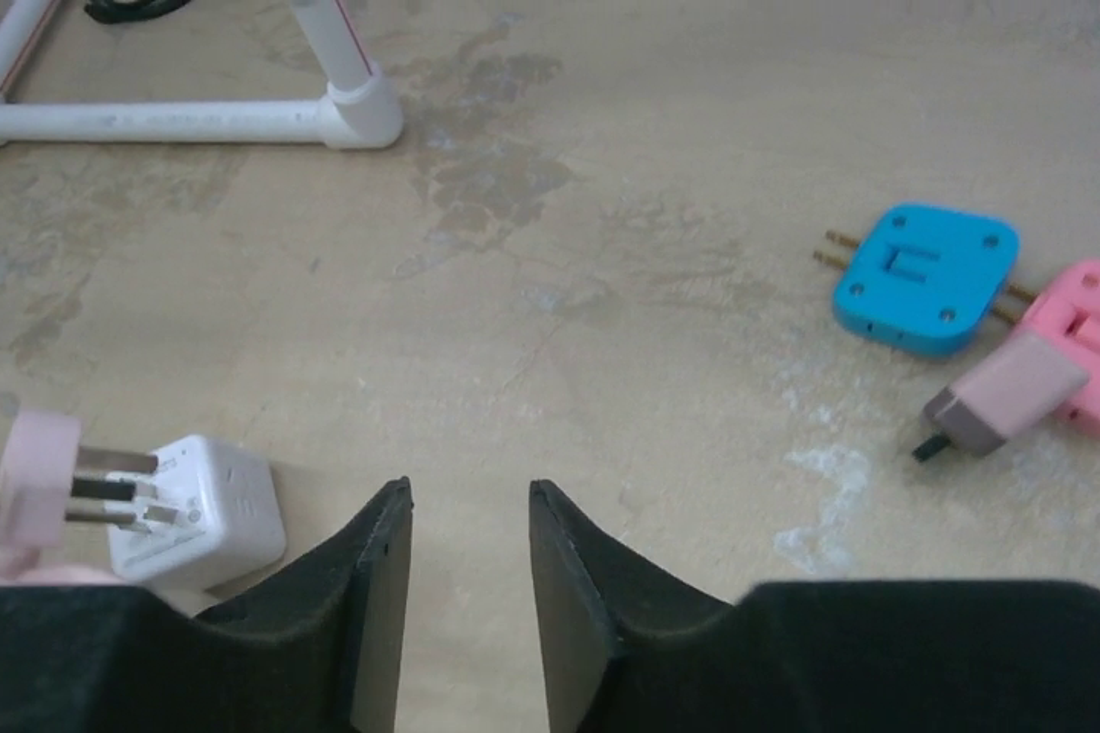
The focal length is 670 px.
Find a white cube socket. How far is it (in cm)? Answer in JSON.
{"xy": [203, 538], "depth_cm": 27.9}
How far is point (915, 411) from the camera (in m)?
0.281
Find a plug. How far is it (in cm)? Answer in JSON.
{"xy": [1027, 377], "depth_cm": 23.0}
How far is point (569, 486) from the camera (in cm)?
30.6
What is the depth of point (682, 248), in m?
0.338
